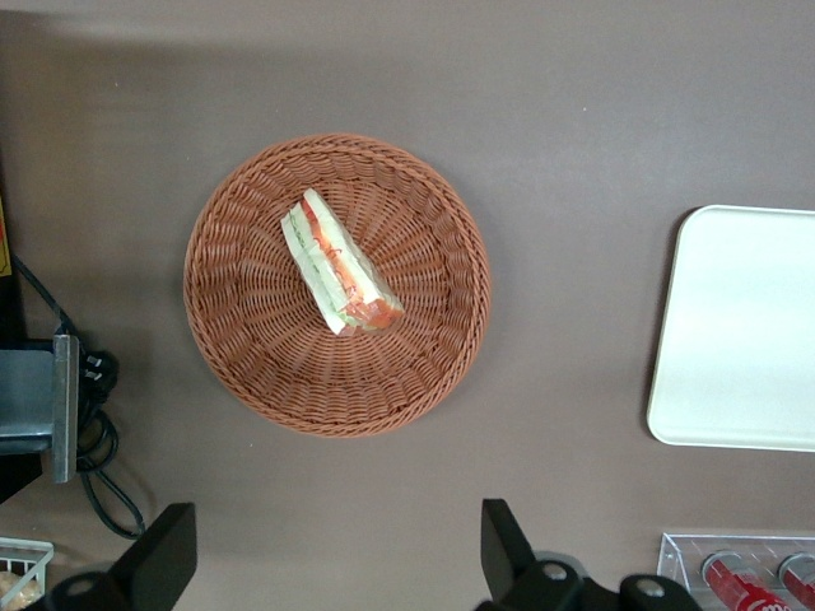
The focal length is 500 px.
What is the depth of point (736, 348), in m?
0.538
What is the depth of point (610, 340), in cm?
53.9
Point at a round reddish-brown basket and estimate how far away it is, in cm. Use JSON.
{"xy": [318, 382], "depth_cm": 53.4}
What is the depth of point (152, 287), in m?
0.525
